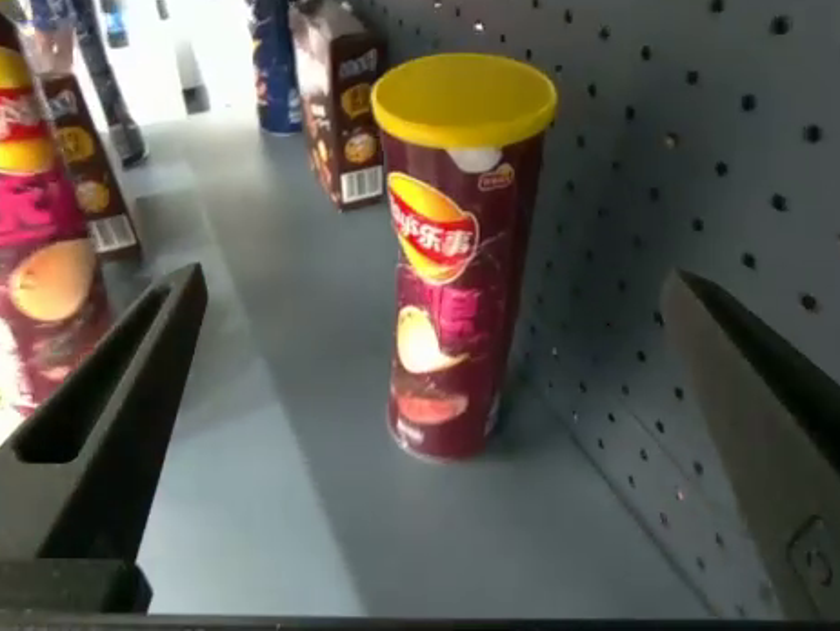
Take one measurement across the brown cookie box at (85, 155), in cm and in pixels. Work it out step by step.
Physical size ≈ 14.7 cm
Opposite edges: (59, 76), (120, 258)
Size in pixels = √((120 − 59)² + (258 − 76)²) = 192 px
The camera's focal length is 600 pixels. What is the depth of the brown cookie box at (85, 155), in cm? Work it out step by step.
Distance = focal length × physical size ÷ size in pixels = 600 × 14.7 ÷ 192 = 45.9 cm
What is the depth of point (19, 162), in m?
0.245
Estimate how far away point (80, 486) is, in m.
0.073
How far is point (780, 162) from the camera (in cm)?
19.7
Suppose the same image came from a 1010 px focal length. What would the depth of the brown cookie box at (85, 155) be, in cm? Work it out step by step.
Distance = focal length × physical size ÷ size in pixels = 1010 × 14.7 ÷ 192 = 77.3 cm
